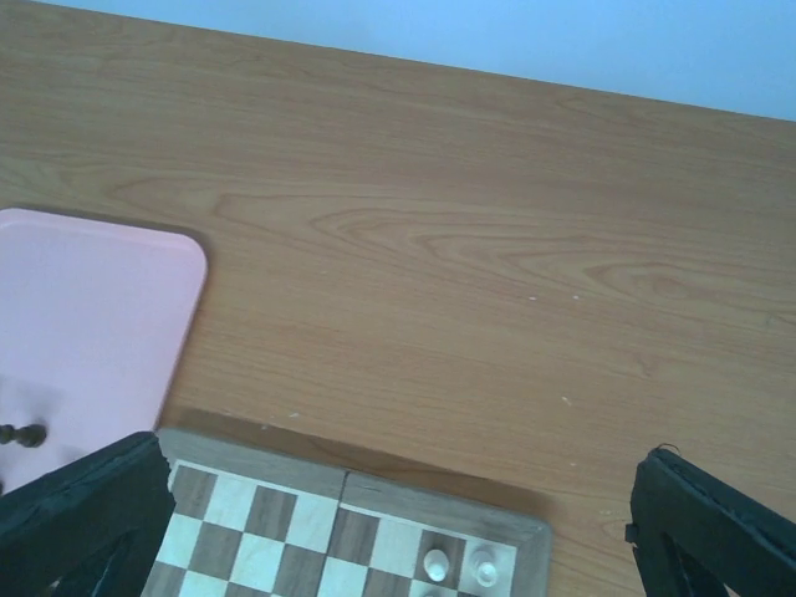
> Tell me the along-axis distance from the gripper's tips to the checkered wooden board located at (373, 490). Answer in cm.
17.1 cm.
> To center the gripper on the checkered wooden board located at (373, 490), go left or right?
Left.
